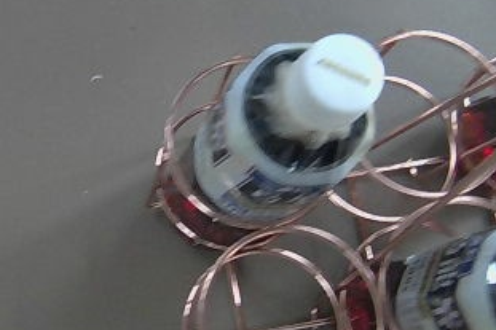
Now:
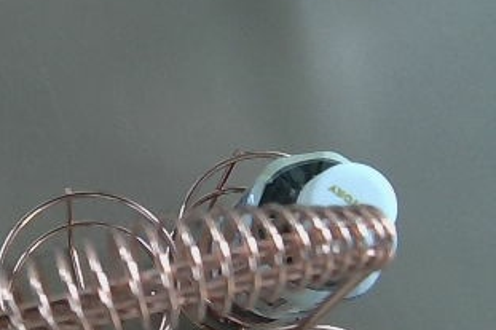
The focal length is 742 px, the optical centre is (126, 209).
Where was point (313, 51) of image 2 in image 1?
out of view
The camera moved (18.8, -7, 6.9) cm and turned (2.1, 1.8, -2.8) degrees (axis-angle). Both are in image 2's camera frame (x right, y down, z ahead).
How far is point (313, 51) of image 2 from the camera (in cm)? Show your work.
Same point in image 1: out of view, so can't triangulate
Depth: about 47.0 cm
